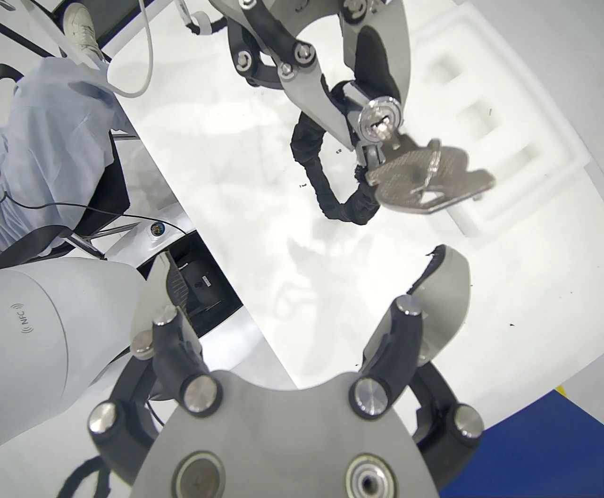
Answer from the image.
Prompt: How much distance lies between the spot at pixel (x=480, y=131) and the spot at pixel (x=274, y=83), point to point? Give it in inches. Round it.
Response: Approximately 14 inches.

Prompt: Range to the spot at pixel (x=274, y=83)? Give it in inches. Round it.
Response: Approximately 5 inches.

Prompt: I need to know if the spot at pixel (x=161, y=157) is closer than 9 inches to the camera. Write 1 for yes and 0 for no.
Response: 0

